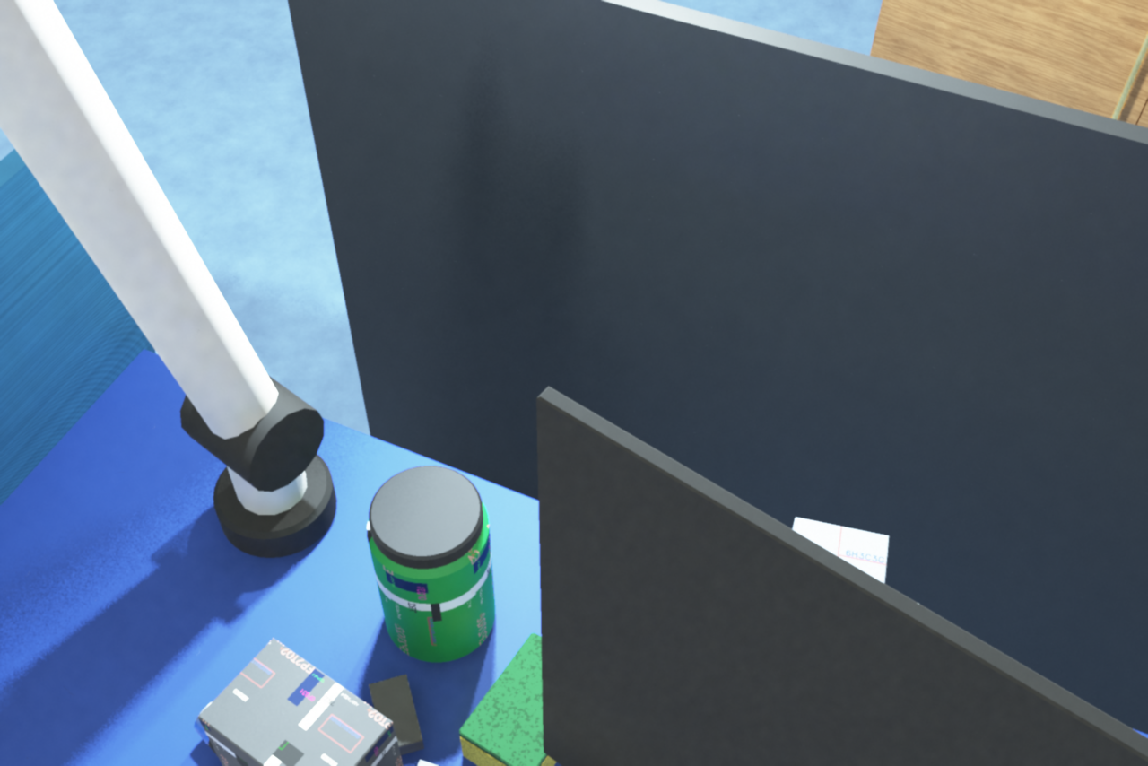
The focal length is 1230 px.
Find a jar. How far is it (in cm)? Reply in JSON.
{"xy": [432, 562], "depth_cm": 81.1}
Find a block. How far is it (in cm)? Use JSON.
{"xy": [399, 710], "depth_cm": 87.5}
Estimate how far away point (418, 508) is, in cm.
83.2
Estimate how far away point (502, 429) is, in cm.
155.2
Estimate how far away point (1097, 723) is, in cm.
40.4
